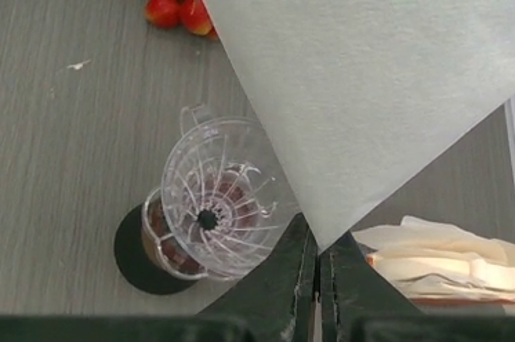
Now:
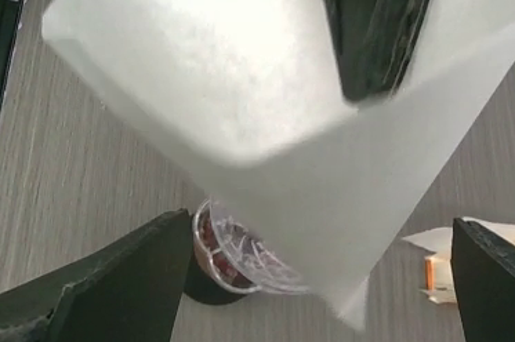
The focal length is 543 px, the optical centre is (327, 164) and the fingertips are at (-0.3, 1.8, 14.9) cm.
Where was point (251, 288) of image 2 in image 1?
[198, 275]
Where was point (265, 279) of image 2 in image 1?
[214, 263]
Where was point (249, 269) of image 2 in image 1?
[198, 253]
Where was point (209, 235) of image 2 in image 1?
[158, 222]
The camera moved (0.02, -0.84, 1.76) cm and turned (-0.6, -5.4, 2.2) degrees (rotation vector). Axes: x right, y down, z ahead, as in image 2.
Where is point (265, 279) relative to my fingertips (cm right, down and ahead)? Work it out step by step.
Same point in image 1: (214, 263)
Lens distortion: small
Without the rotation = (214, 263) rotated by (0.6, 5.4, -2.2) degrees = (270, 259)
Disparity in y = 259 - 279 = -20 px
Pixels from centre = 259 - 164 = 95 px
Depth = (focal length * move down - pixels from centre * move ahead) / disparity = (543 * (-0.84) - 95 * 1.76) / (-20) = (-456.12 - 167.2) / (-20) = -623.32 / (-20) = 31.2 cm
Right of the camera = (x - centre x) * depth / focal length = (265 - 327) * 31.2 / 543 = -3.6 cm
Down from the camera = (y - centre y) * depth / focal length = (279 - 164) * 31.2 / 543 = 6.6 cm
From the fingertips = (right, down, depth) - fingertips = (-3.6, 6.6, 31.2) - (-0.3, 1.8, 14.9) = (-3.3, 4.8, 16.3) cm
Is that point where the fingertips would close? no
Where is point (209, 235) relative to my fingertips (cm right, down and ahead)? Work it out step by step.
Same point in image 1: (158, 222)
Lens distortion: small
Without the rotation = (158, 222) rotated by (0.6, 5.4, -2.2) degrees = (215, 220)
Disparity in y = 220 - 235 = -15 px
Pixels from centre = 220 - 164 = 56 px
Depth = (focal length * move down - pixels from centre * move ahead) / disparity = (543 * (-0.84) - 56 * 1.76) / (-15) = (-456.12 - 98.56) / (-15) = -554.68 / (-15) = 37.0 cm
Right of the camera = (x - centre x) * depth / focal length = (209 - 327) * 37.0 / 543 = -8.0 cm
Down from the camera = (y - centre y) * depth / focal length = (235 - 164) * 37.0 / 543 = 4.8 cm
From the fingertips = (right, down, depth) - fingertips = (-8.0, 4.8, 37.0) - (-0.3, 1.8, 14.9) = (-7.7, 3.0, 22.1) cm
Is that point where the fingertips would close? no
